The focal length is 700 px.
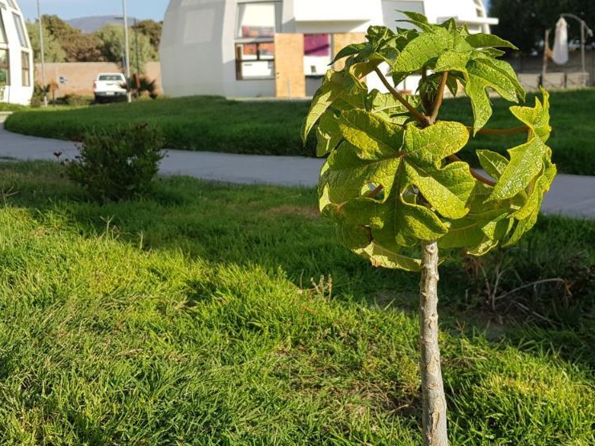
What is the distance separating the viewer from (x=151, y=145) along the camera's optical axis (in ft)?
17.4

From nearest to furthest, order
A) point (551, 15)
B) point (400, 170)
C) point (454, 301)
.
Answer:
point (400, 170) → point (454, 301) → point (551, 15)

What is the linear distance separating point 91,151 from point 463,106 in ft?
24.6

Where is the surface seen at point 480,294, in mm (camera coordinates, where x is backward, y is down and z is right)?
(-3079, 317, 813)

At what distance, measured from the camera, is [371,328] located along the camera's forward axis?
278 cm

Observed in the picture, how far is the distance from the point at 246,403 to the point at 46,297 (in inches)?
53.5

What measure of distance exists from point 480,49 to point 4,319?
2438 mm

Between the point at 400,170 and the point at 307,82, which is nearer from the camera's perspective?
the point at 400,170

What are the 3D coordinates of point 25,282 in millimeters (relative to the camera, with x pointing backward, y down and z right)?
(-3341, 264, -1228)

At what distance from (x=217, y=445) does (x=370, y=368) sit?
661 millimetres

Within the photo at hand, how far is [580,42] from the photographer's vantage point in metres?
41.5

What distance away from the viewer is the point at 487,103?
1081 millimetres

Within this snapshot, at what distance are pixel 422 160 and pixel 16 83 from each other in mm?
32133

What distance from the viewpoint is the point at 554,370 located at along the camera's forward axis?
231cm

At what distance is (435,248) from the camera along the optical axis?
4.13 ft

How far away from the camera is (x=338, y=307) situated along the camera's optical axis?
2983 mm

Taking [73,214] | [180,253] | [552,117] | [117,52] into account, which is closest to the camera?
[180,253]

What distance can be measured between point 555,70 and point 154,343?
42990 mm

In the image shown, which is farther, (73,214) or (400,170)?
(73,214)

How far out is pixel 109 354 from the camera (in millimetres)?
2627

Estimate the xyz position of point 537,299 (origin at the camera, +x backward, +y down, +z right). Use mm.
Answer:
(-2979, 334, 1037)

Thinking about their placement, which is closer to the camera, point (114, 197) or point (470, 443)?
point (470, 443)

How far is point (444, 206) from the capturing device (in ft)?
3.44
